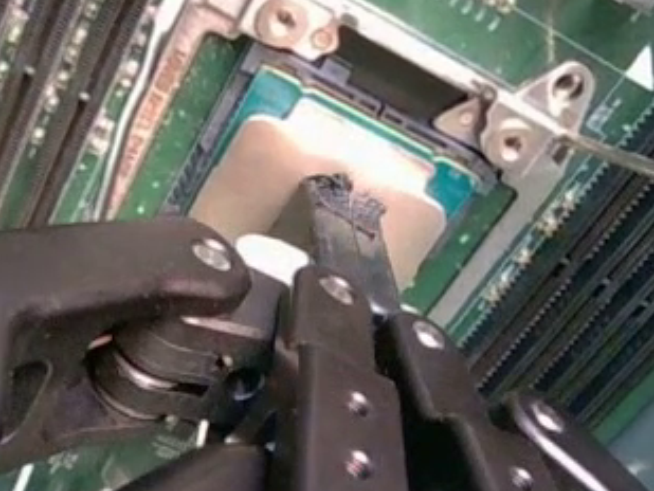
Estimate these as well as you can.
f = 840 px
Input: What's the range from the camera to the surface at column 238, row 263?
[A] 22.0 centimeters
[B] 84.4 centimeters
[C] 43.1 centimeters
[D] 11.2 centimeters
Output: [D]
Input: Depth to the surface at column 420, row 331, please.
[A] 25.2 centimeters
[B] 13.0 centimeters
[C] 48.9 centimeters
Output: [B]
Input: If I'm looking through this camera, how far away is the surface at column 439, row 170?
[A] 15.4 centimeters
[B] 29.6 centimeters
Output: [A]
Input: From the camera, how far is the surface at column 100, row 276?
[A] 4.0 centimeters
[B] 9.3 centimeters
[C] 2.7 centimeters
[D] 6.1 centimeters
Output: [B]
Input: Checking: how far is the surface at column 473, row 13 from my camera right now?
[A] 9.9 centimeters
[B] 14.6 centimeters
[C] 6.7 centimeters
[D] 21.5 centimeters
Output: [B]
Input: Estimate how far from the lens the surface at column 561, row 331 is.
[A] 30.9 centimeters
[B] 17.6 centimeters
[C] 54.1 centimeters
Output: [B]
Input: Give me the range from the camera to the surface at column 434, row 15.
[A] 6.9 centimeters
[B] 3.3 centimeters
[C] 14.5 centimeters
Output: [C]
